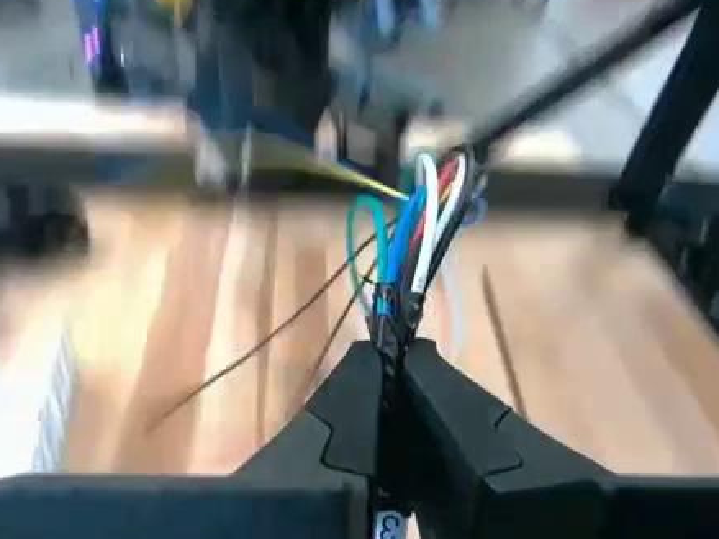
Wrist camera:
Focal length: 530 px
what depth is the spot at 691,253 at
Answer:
22.7 in.
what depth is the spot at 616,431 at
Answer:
14.3 in.
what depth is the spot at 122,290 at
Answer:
16.1 in.
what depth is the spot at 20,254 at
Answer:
16.4 in.
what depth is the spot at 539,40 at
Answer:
97.9 in.
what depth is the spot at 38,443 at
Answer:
12.5 in.
